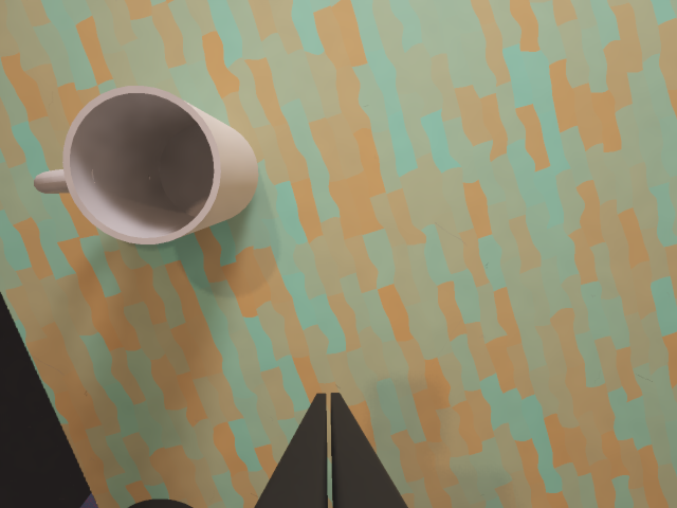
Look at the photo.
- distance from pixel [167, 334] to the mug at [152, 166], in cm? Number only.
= 12.0
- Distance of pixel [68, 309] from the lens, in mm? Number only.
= 324
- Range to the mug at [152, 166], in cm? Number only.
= 29.5
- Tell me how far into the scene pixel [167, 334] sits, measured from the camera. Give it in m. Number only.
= 0.329
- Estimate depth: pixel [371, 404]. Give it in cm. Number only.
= 34.1
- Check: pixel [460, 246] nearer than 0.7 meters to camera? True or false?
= True.
